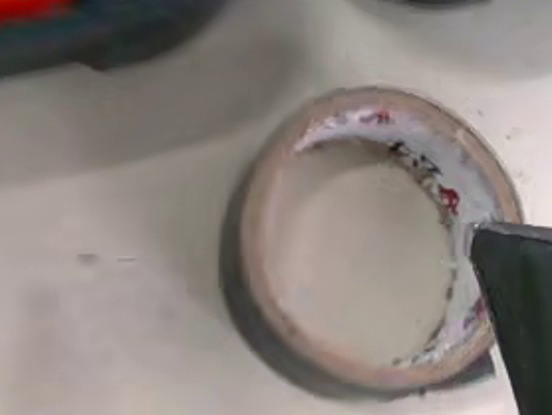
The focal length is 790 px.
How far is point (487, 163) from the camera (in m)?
0.142
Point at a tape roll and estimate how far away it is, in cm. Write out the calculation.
Location: (400, 126)
Opposite edges: (333, 395), (402, 91)
Apparent span = sqrt((402 - 333)^2 + (395 - 91)^2) = 312 px
Actual span ≈ 5.6 cm
Depth = focal length * actual span / apparent span = 790 * 5.6 / 312 = 14.2 cm
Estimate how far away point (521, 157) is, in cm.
15.3
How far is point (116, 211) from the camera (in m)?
0.137
